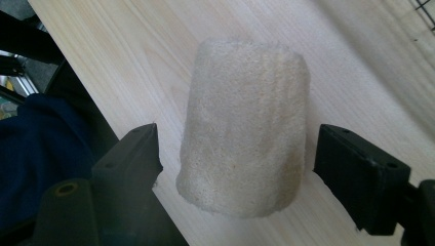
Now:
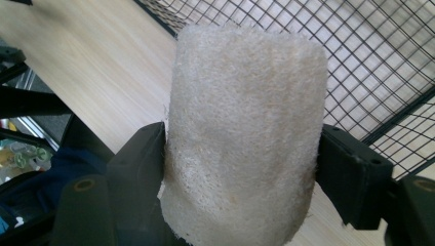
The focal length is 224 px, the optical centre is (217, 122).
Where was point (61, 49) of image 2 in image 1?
out of view
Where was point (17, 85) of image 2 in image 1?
hidden
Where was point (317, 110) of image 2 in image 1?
moved
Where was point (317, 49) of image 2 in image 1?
moved
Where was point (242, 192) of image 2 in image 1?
moved
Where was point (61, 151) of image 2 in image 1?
[30, 98]
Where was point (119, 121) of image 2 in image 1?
[109, 46]
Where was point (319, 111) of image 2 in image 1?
moved
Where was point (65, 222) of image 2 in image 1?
on the gripper
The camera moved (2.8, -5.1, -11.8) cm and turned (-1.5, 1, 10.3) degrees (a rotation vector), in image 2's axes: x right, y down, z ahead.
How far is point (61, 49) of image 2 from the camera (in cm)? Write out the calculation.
Same point in image 1: out of view, so can't triangulate
Estimated depth: about 31.7 cm
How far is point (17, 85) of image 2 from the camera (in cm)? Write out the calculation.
Same point in image 1: hidden, so can't triangulate
Estimated depth: about 126.4 cm
